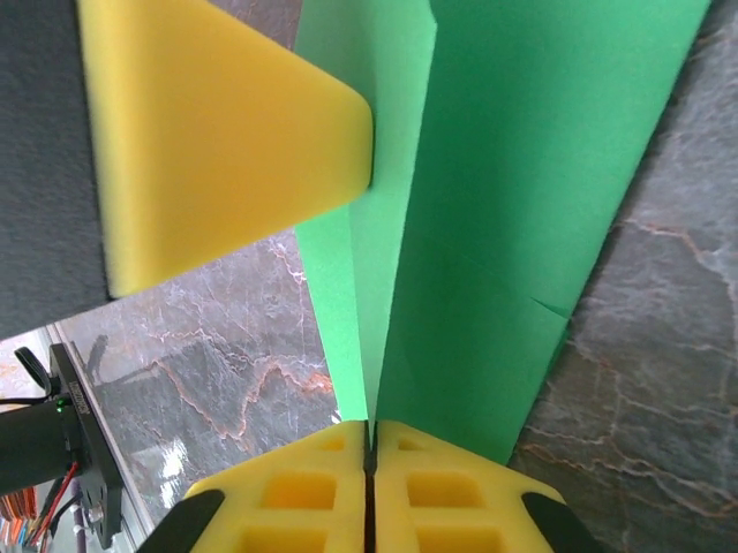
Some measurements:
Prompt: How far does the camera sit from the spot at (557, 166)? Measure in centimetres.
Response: 6.8 cm

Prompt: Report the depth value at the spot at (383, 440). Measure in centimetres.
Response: 7.9 cm

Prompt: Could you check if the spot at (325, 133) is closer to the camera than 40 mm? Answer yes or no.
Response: no

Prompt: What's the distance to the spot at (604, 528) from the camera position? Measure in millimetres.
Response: 72 mm

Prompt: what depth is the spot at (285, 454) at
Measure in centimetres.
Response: 7.4 cm

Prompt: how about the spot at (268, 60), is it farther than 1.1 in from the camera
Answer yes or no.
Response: yes

